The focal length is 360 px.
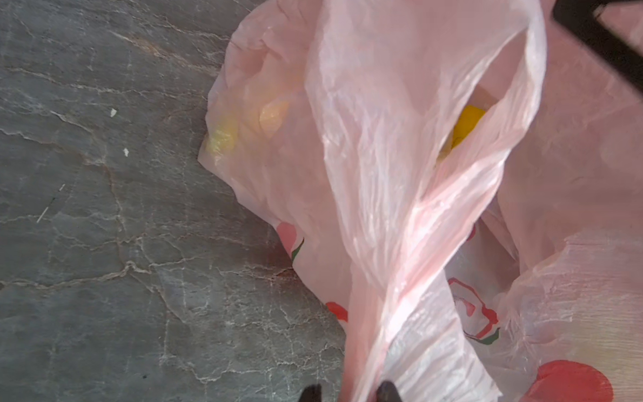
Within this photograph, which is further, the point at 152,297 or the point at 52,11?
the point at 52,11

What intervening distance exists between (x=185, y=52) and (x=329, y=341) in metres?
0.24

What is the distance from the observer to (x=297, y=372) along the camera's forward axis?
0.24 metres

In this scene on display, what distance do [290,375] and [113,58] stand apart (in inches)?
9.60

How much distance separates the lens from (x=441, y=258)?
0.305 feet

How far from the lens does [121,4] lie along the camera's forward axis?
0.30 metres

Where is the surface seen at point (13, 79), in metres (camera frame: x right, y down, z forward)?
(-0.188, -0.070, 0.238)

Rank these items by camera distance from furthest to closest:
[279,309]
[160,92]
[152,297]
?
[160,92], [279,309], [152,297]

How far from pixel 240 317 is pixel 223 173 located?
0.297 ft

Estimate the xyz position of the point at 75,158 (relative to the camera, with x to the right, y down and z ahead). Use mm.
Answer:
(-150, -25, 236)

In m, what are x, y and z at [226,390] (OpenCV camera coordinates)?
(-0.055, 0.104, 0.221)

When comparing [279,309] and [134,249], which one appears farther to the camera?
[279,309]

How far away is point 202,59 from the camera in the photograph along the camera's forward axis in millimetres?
312

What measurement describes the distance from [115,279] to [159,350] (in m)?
0.05

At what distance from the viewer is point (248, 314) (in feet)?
0.80

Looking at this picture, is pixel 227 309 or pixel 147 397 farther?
pixel 227 309

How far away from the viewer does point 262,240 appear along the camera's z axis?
27.0 centimetres

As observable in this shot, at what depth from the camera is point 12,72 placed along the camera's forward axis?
0.24 metres

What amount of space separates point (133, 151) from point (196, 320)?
0.11 metres

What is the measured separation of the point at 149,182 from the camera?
251 mm

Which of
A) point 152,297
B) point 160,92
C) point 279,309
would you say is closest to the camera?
point 152,297

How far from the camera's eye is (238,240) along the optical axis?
0.26 meters

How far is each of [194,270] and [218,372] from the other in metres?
0.06
